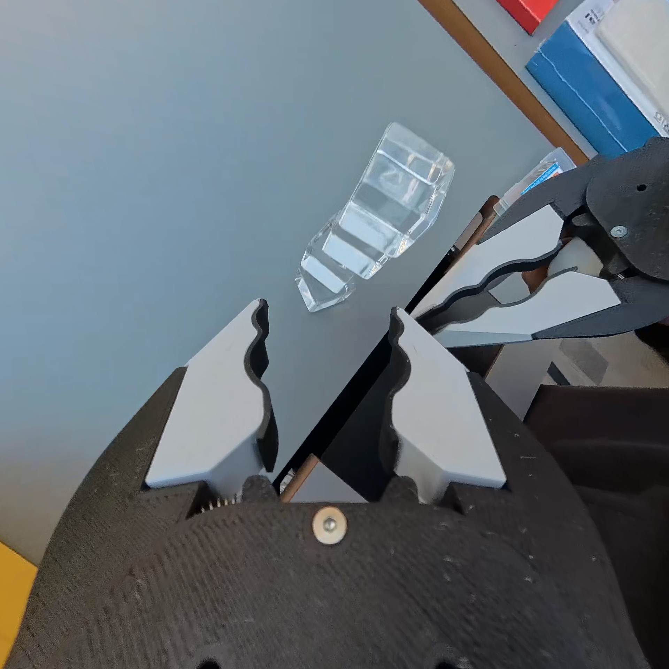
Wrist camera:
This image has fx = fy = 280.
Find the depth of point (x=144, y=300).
0.223 m.
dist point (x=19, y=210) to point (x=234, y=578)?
0.305 m.
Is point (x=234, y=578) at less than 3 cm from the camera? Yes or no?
No.
